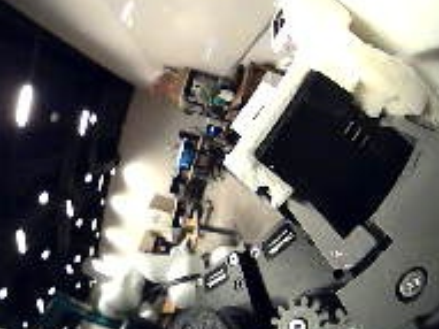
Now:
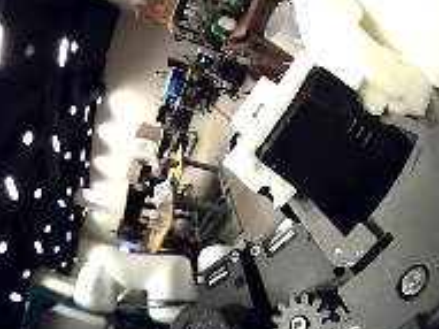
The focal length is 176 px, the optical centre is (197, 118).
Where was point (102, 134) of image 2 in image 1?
[115, 205]
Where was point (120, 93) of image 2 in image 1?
[135, 165]
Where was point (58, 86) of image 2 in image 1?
[76, 153]
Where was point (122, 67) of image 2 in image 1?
[138, 141]
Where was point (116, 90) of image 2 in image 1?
[130, 162]
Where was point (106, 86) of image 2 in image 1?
[122, 157]
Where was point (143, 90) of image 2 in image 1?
[158, 164]
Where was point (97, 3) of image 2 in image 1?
[115, 81]
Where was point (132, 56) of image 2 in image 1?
[146, 129]
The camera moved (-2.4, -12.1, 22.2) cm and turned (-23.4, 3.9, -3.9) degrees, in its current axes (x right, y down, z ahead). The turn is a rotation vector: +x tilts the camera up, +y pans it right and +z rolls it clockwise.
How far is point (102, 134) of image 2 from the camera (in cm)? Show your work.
In image 1: (115, 205)
Lens distortion: too large to triangulate
Depth ~ 617.2 cm
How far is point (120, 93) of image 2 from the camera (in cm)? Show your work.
In image 1: (135, 165)
Lens distortion: too large to triangulate
Depth ~ 579.1 cm
